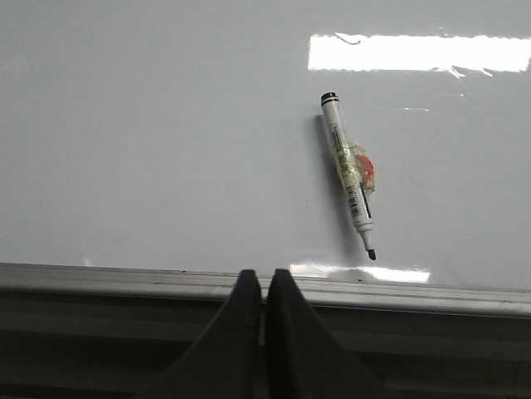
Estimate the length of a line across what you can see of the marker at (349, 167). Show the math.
Physical size ~ 13.6 cm
Edges: (329, 92), (374, 259)
Size in the image = sqrt((374 - 329)**2 + (259 - 92)**2) = 173 px
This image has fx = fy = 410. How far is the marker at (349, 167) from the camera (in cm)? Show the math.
Distance from the camera = focal length * physical size / size in the image = 410 * 13.6 / 173 = 32.2 cm
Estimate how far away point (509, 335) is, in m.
0.320
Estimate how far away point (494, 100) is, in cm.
35.9
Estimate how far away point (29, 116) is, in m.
0.352
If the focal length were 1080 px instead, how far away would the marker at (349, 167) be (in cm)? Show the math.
Distance from the camera = focal length * physical size / size in the image = 1080 * 13.6 / 173 = 84.9 cm
